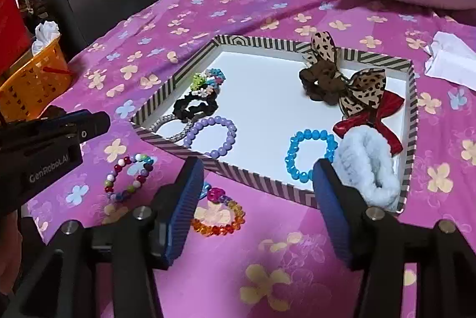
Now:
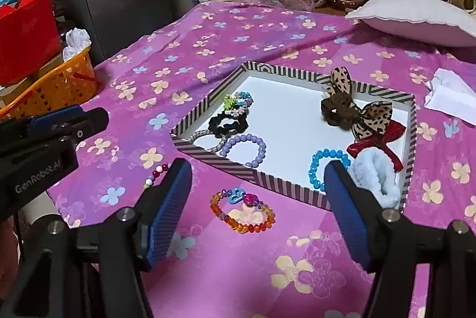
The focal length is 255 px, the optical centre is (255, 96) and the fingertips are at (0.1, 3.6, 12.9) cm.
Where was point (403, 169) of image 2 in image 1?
[403, 151]
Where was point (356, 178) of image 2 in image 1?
[343, 167]
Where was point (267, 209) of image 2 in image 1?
[235, 206]
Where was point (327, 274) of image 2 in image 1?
[308, 287]
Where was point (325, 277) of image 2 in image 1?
[306, 290]
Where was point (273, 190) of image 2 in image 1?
[242, 182]
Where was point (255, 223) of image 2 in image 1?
[220, 224]
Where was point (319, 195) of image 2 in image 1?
[294, 190]
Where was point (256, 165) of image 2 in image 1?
[224, 153]
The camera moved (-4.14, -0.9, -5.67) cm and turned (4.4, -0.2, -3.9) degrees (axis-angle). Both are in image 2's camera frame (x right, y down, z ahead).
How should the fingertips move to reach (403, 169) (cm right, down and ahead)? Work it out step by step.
Same point in image 1: (403, 151)
Lens distortion: too large to triangulate
Depth by eye ≈ 28.6 cm
Right of the camera ≈ 19.5 cm
Down from the camera ≈ 9.5 cm
From the fingertips = (right, down, depth) - fingertips = (19.5, 9.5, 28.6) - (0.1, 3.6, 12.9) = (19.4, 5.9, 15.7) cm
Would the fingertips close on that exact spot? no
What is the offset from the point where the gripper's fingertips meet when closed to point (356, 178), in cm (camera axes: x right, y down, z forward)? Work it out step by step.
Same point in image 1: (343, 167)
Lens distortion: too large to triangulate
Depth by eye ≈ 27.3 cm
Right of the camera ≈ 11.9 cm
Down from the camera ≈ 9.6 cm
From the fingertips = (right, down, depth) - fingertips = (11.9, 9.6, 27.3) - (0.1, 3.6, 12.9) = (11.8, 6.0, 14.4) cm
Would the fingertips close on that exact spot? no
